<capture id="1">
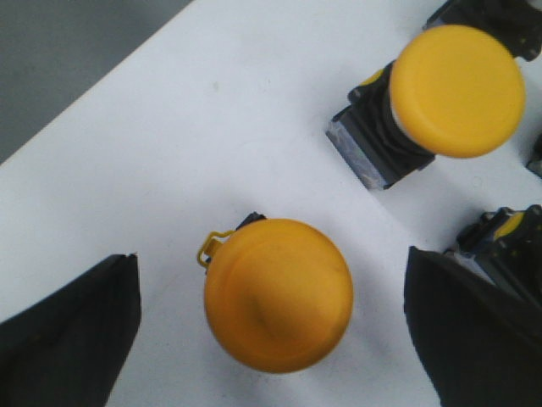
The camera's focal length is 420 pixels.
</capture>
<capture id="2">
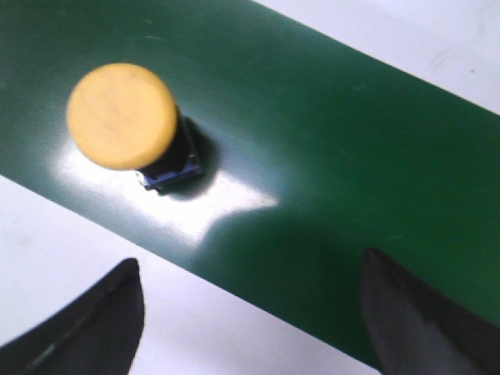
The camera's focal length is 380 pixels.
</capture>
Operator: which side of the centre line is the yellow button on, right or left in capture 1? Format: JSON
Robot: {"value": "right"}
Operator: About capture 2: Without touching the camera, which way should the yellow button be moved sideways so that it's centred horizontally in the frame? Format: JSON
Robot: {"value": "right"}
